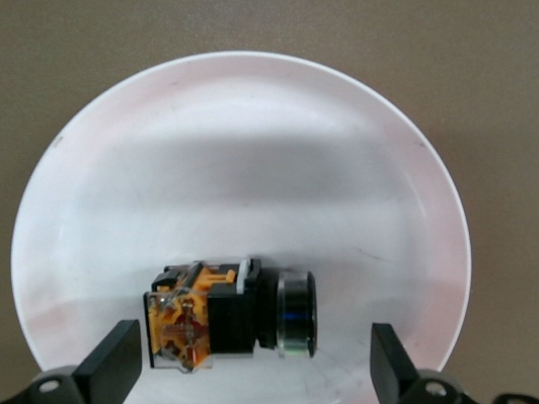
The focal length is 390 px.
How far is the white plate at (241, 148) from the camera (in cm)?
15.2
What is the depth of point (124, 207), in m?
0.167
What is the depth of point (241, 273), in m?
0.153
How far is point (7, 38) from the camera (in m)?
0.153
